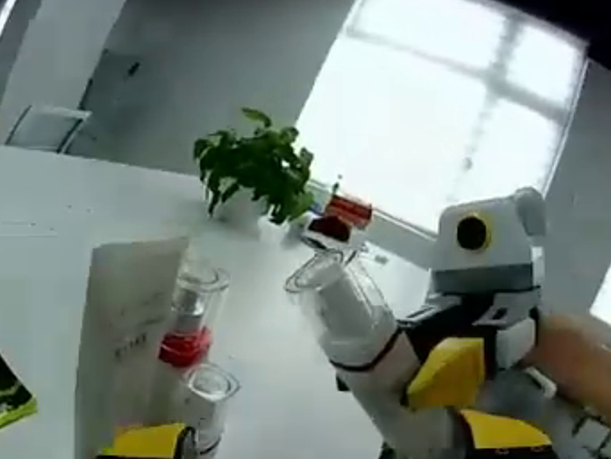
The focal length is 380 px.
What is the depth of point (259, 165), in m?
1.007
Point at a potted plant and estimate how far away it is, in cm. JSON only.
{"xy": [256, 175], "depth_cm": 100.6}
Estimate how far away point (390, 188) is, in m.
2.500
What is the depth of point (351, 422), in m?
0.397
